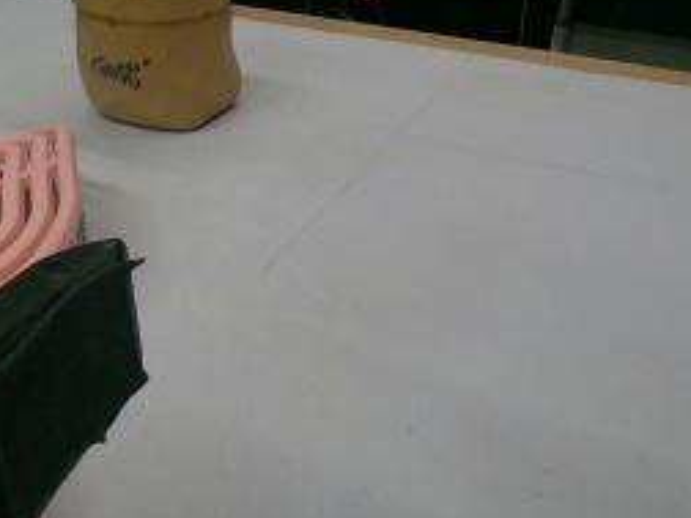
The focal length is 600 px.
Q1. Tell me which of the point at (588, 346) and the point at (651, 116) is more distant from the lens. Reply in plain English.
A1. The point at (651, 116), by depth.

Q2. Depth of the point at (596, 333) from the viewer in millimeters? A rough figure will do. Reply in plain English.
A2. Maybe 194 millimetres.

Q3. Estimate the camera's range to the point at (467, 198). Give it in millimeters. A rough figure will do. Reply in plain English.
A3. The point at (467, 198) sits about 262 millimetres away.

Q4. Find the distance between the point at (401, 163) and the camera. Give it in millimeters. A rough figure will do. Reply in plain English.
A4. 290 millimetres.

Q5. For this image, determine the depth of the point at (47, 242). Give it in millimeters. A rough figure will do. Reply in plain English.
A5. The depth is 185 millimetres.

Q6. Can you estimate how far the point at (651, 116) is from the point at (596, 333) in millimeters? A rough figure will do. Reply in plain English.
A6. Estimated: 197 millimetres.

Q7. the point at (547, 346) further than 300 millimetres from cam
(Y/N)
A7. N

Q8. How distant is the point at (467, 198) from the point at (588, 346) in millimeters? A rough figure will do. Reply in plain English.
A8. They're about 95 millimetres apart.

